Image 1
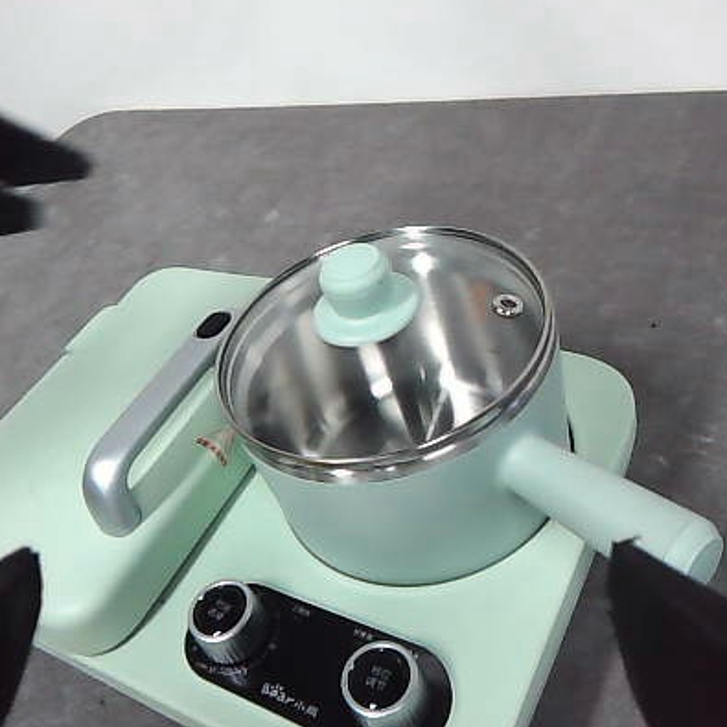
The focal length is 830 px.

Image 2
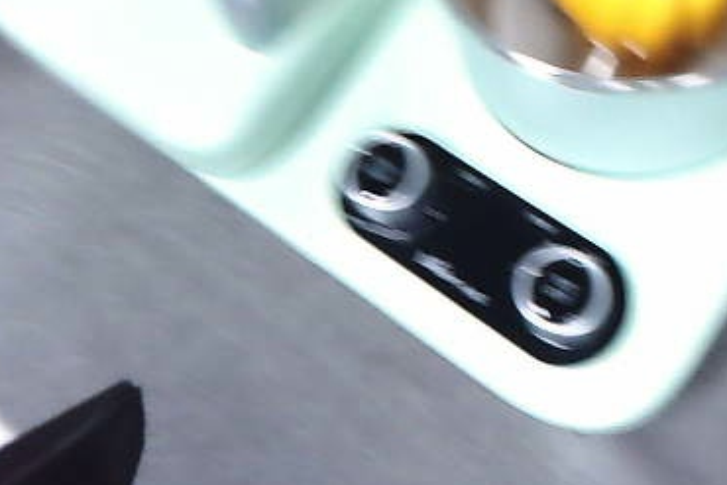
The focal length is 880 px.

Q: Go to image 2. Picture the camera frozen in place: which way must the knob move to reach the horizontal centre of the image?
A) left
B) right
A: A
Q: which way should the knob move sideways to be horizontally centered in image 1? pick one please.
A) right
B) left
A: A
